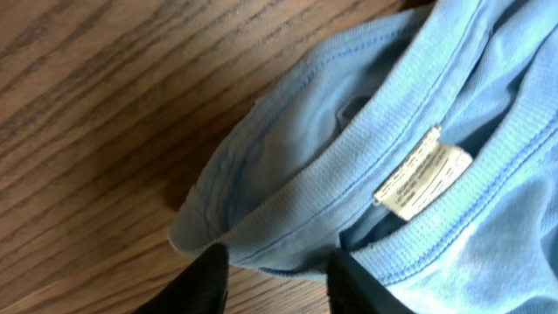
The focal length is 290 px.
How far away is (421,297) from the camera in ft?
0.318

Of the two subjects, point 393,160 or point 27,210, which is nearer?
point 393,160

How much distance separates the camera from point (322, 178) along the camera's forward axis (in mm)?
93

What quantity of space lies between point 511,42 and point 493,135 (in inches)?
1.21

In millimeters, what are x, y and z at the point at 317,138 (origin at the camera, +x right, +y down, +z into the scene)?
(14, -7, 101)

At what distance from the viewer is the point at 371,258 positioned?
0.303 feet

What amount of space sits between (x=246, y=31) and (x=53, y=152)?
3.53 inches

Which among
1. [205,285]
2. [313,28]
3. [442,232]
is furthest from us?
[313,28]

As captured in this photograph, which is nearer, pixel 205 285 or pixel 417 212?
pixel 205 285

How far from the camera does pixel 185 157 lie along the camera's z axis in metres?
0.119

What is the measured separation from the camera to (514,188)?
0.093 metres

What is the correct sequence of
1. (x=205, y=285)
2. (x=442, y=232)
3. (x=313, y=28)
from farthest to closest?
(x=313, y=28), (x=442, y=232), (x=205, y=285)

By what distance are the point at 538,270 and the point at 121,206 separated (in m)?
0.158

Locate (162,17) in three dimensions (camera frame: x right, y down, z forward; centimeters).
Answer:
(-4.3, -5.2, 10.5)

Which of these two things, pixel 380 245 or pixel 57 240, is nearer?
pixel 380 245

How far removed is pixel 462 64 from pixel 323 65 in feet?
0.152

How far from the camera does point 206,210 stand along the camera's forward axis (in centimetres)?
11.2

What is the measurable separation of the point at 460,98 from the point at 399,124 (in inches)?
0.96

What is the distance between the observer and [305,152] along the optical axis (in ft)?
0.326

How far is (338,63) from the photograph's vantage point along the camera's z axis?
10.6 cm

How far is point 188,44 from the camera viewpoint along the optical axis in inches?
4.27

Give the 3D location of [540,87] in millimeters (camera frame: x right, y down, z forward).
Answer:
(86, -23, 92)

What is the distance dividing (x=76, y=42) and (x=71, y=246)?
0.084 metres
